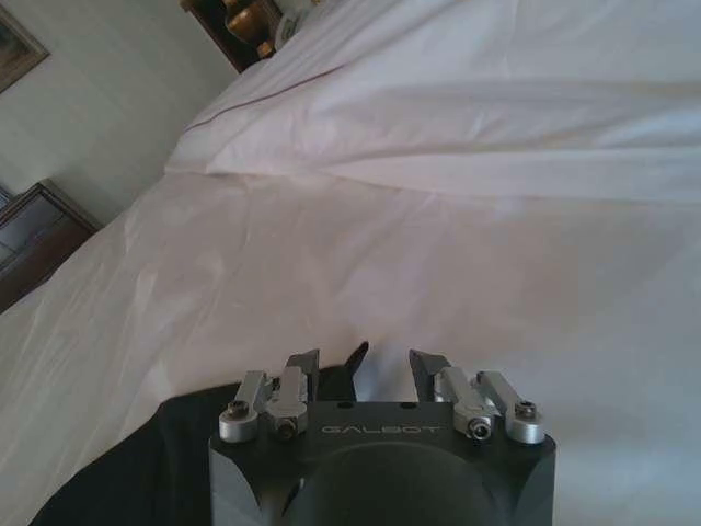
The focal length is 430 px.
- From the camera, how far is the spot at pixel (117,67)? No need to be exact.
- 2.96 m
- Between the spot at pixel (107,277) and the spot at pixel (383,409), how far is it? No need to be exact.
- 0.83 m
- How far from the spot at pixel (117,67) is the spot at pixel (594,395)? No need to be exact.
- 3.55 m
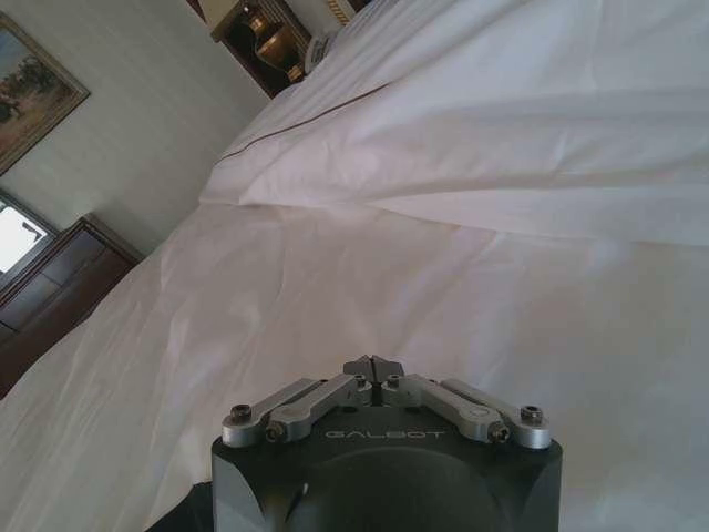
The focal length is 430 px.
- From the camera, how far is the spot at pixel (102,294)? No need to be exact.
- 2.71 m
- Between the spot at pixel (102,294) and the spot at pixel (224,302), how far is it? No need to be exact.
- 2.55 m
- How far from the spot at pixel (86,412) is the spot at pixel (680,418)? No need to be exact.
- 0.71 m
